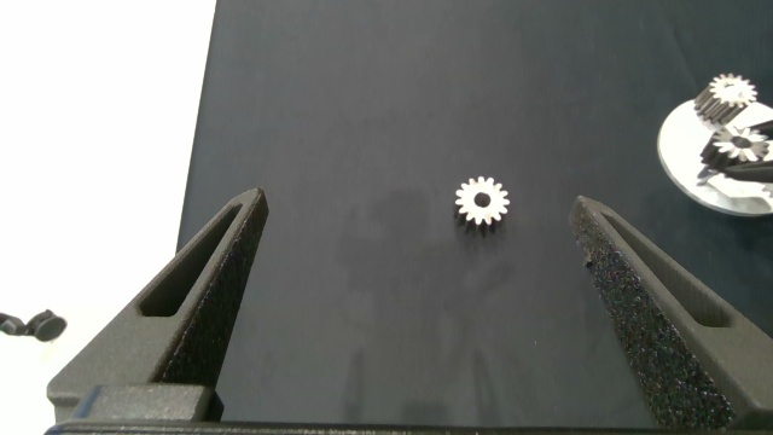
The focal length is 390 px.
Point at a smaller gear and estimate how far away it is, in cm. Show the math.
Location: (481, 201)
Endpoints: (455, 201), (509, 201)
Size in the image = 509 - 455 = 54 px
Real size ~ 5.0 cm
Depth = focal length * real size / size in the image = 390 * 5.0 / 54 = 36.1 cm
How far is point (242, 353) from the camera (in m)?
0.368
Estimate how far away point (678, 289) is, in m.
0.090
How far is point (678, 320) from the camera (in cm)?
7.8
